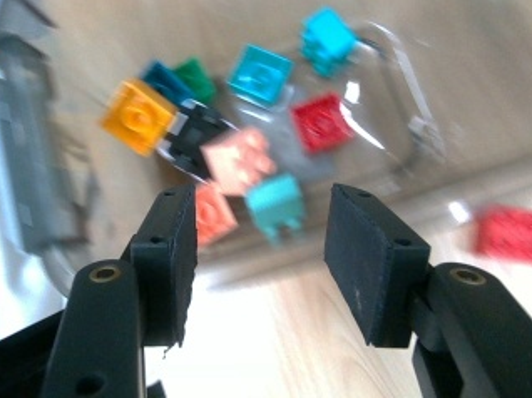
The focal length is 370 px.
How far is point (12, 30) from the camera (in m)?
0.161
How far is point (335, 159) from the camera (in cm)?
25.6
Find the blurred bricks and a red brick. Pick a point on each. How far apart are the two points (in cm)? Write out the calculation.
Blurred bricks: pixel (238, 161), depth ~ 21.9 cm
Red brick: pixel (514, 236), depth ~ 21.8 cm
Difference in the image plane ~ 17.3 cm
Depth difference = 21.9 - 21.8 = 0.1 cm
Total distance = sqrt(difference in the image plane**2 + depth difference**2) = sqrt(17.3**2 + 0.1**2) = 17.3 cm
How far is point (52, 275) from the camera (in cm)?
14.6
